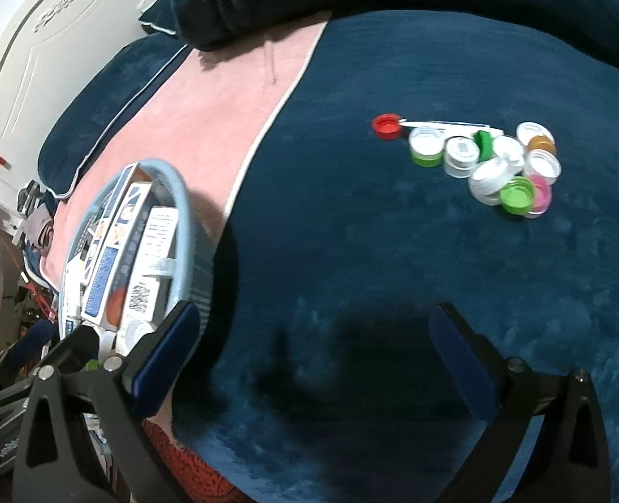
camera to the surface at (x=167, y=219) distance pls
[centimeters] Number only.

19.1

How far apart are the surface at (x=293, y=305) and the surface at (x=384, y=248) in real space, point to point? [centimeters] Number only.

8.0

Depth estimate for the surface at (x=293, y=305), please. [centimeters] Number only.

20.4

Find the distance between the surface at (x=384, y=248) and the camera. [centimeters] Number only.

19.4

